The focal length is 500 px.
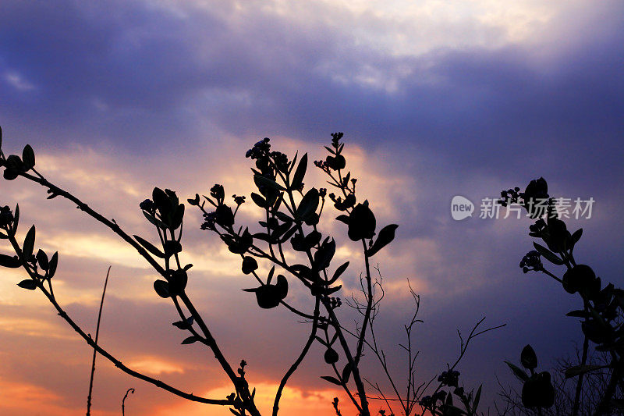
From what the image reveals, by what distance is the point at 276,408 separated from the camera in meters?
1.60

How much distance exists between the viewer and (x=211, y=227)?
1.99m

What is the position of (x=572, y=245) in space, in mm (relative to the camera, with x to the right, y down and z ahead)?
(845, 122, 1641)

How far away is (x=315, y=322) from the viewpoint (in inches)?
63.2

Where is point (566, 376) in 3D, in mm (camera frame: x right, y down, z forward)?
(731, 484, 1449)

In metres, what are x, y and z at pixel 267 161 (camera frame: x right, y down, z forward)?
(-0.15, -0.16, 1.76)

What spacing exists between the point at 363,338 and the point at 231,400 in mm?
492

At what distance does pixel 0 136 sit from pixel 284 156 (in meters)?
1.05

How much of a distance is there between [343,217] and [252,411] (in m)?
0.75

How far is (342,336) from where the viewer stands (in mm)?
1687

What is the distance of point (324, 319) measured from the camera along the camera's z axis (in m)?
1.82

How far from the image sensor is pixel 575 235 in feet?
5.56

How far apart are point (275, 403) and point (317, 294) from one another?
0.38 metres

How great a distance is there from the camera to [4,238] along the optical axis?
192cm

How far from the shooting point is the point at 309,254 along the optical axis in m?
1.62

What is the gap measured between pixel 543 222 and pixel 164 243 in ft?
4.10

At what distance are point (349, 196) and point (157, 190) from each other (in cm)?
87

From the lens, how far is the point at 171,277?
5.10 ft
